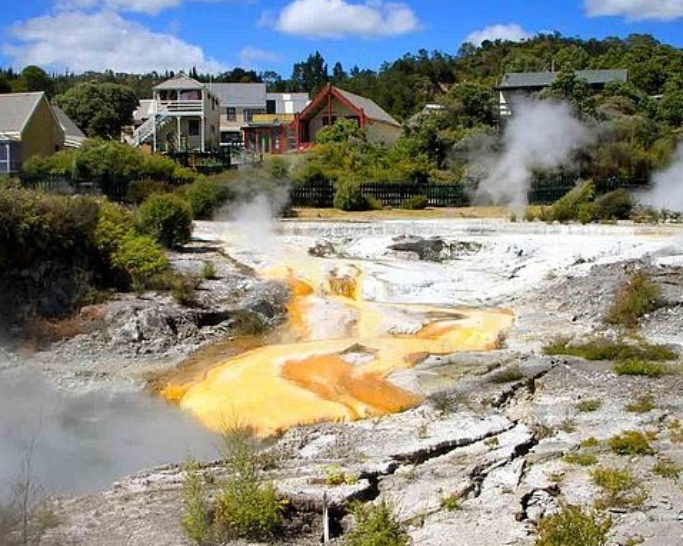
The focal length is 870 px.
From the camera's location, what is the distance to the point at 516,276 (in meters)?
24.0

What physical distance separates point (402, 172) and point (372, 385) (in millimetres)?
27746

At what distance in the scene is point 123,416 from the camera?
14.2 metres

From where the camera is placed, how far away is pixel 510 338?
1826 cm

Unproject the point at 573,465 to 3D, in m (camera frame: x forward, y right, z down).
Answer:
(10.13, 2.70, 2.23)

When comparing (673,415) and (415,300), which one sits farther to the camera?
(415,300)

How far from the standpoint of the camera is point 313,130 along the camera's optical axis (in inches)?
2283

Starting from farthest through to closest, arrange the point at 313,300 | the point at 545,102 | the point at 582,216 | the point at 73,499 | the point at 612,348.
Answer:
the point at 545,102
the point at 582,216
the point at 313,300
the point at 612,348
the point at 73,499

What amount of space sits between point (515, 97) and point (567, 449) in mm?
49412

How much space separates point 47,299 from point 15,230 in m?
1.76

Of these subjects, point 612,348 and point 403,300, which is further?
point 403,300

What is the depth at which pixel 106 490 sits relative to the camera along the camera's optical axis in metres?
10.2

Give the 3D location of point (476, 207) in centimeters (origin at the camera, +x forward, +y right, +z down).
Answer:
(3814, 595, -287)

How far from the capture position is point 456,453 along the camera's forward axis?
11.1 meters

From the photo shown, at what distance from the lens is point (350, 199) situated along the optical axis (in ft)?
122

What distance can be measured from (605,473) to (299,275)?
14931mm

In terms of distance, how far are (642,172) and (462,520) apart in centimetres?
3237

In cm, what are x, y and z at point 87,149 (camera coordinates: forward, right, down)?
(3513, -1031, -503)

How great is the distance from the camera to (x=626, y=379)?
14.3 metres

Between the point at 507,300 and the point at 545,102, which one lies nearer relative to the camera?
the point at 507,300

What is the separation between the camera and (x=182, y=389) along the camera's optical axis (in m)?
15.4

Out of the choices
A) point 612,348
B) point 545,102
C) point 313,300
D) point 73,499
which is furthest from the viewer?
point 545,102

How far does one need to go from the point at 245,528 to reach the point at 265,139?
5929 centimetres
